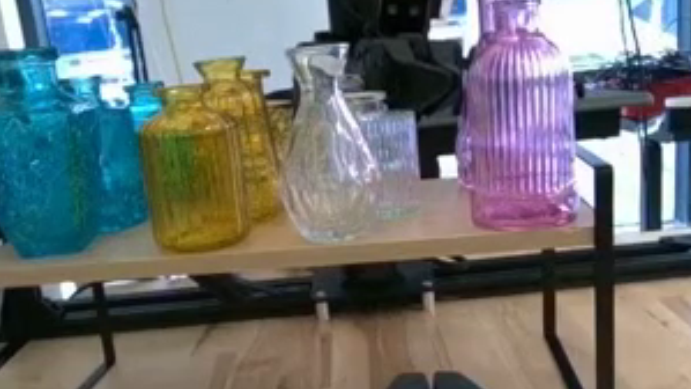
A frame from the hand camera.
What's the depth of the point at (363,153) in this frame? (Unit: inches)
Somewhere near 18.0 in.
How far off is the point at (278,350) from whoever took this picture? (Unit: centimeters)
About 67.8 cm from the camera.
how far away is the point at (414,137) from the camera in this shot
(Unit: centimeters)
53.2 cm.
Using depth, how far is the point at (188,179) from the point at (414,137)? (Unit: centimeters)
Best guess: 16.3 cm.
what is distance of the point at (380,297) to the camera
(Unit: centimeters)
I'd say 76.8 cm.
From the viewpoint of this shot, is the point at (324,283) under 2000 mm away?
yes
